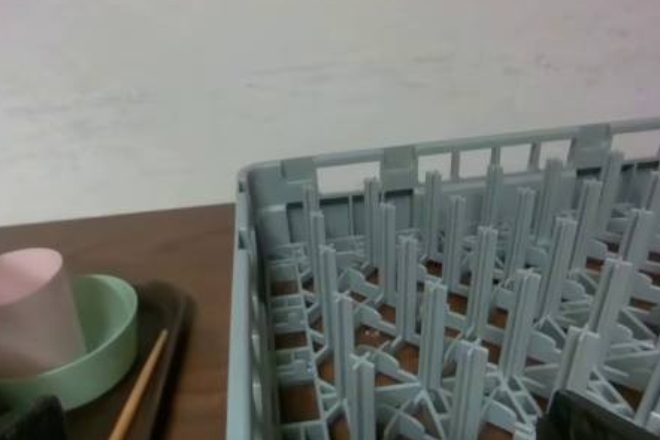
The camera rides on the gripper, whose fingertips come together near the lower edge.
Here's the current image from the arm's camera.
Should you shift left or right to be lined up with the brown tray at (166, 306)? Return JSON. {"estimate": "left"}
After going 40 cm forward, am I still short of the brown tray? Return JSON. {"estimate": false}
